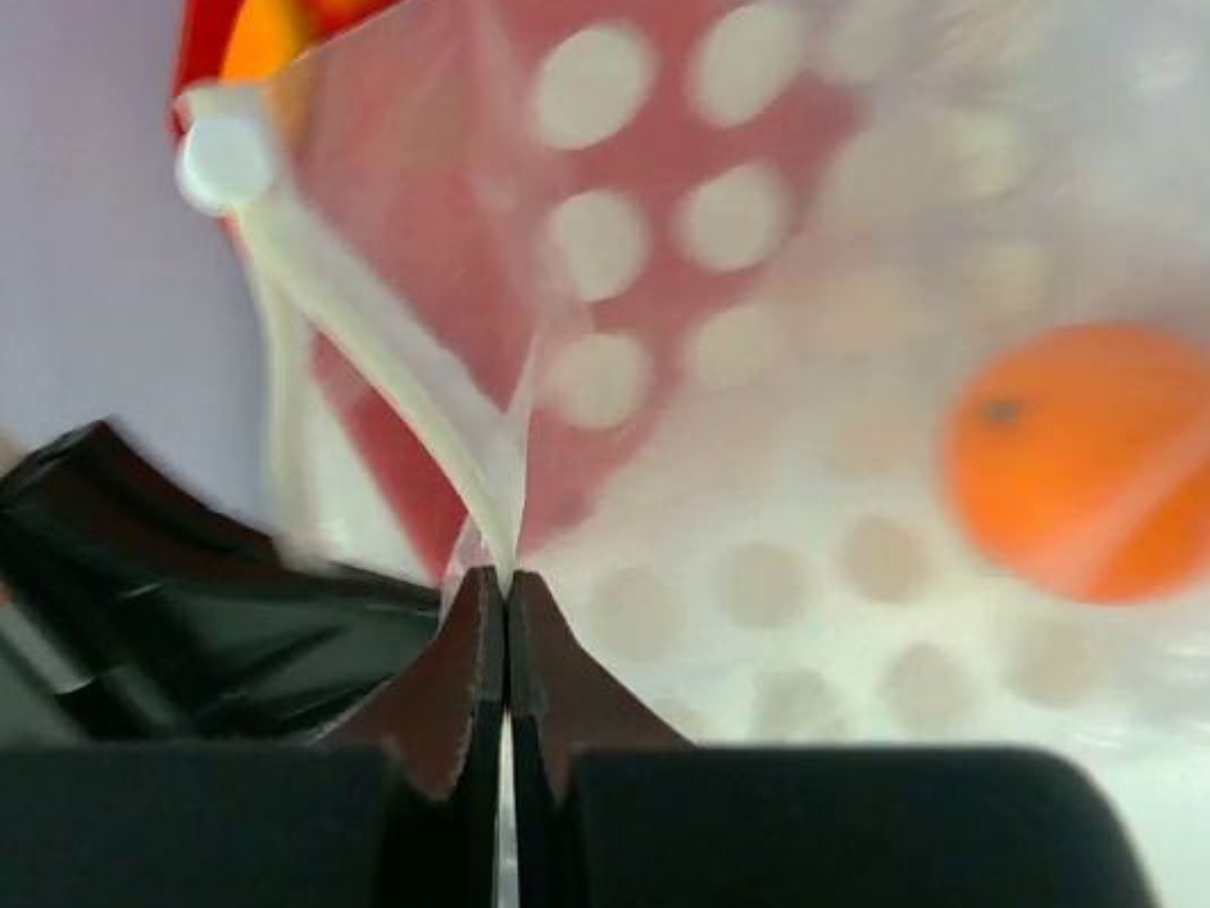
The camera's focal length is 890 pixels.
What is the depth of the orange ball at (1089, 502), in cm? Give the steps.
True size: about 7.8 cm
Opposite edges: (1089, 325), (1089, 602)
Size in the image = 602 - 325 = 277 px
Distance from the camera = focal length * true size / size in the image = 890 * 7.8 / 277 = 25.1 cm
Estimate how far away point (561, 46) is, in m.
0.263
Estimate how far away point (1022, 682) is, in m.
0.262
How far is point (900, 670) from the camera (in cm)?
26.9
